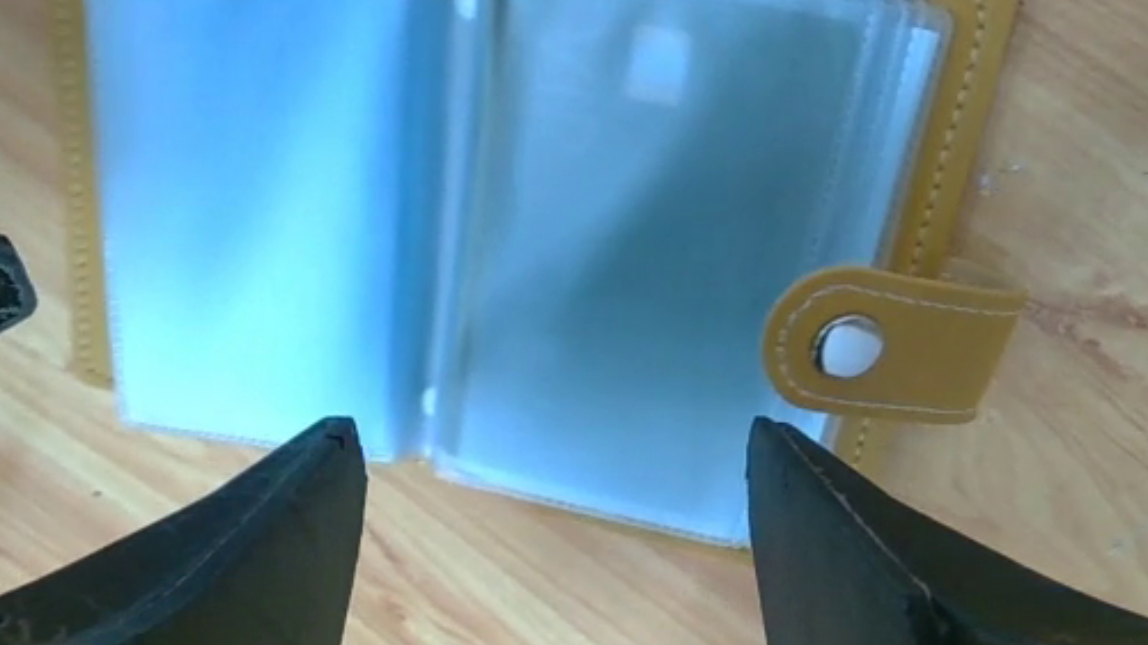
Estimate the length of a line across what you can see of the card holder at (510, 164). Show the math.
Physical span ≈ 16.1 cm
Opposite edges: (65, 140), (940, 268)
Span in the image = sqrt((940 - 65)^2 + (268 - 140)^2) = 884 px
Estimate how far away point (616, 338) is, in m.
0.163
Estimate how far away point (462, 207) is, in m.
0.163
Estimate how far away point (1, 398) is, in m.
0.220
